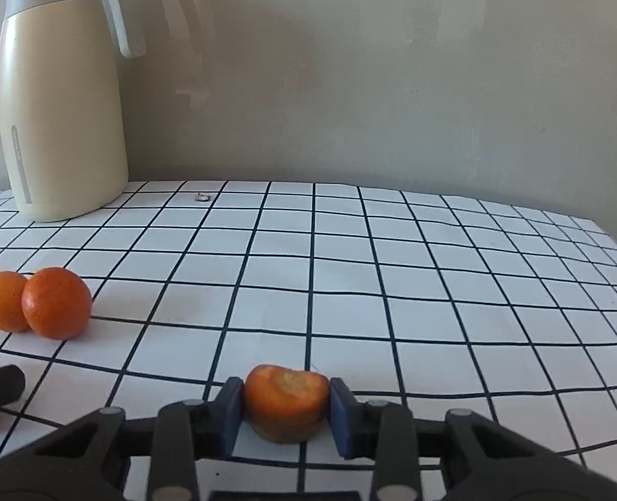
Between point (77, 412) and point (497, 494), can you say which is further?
point (77, 412)

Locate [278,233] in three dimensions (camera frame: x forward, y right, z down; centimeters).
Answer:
(31.0, -2.4, -1.4)

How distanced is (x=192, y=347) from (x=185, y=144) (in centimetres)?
29.3

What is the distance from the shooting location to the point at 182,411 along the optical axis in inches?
3.32

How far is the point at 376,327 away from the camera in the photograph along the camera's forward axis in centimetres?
21.8

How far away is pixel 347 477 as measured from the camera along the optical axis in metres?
0.13

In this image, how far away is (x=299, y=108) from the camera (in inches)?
15.58

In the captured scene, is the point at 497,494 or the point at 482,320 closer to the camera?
the point at 497,494

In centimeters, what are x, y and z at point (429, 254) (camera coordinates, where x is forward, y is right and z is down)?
(29.6, 9.7, 0.1)

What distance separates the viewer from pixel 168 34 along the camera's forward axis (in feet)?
1.16

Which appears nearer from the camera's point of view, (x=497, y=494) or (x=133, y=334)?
(x=497, y=494)

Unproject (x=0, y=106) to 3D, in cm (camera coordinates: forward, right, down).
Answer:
(26.3, -29.4, -15.4)

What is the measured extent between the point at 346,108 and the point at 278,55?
9.3cm

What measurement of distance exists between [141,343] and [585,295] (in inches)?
13.27

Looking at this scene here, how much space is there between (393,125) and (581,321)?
0.28 m

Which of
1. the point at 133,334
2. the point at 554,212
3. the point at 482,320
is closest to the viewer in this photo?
the point at 133,334

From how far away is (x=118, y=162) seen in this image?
1.147 feet

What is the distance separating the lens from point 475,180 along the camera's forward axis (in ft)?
1.39

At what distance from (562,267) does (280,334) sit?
0.27 meters

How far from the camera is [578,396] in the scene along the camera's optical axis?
6.72 inches

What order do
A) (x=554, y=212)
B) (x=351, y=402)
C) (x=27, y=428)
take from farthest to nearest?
(x=554, y=212)
(x=27, y=428)
(x=351, y=402)

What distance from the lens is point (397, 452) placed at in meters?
0.07

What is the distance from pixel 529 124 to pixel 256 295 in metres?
0.38
